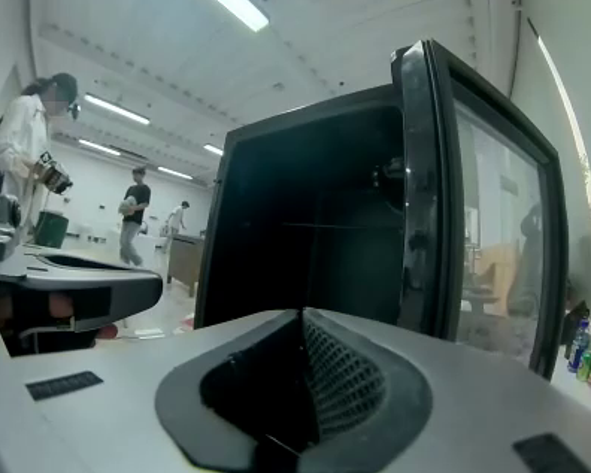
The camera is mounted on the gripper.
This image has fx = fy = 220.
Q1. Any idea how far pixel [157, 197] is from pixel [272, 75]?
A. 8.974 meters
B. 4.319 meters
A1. B

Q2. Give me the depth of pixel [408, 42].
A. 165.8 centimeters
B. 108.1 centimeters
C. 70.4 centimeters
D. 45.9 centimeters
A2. A

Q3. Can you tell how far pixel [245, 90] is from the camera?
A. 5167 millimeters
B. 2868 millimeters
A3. B

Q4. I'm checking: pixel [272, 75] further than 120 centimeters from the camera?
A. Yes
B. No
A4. A

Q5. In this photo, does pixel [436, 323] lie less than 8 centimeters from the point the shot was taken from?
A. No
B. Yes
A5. A

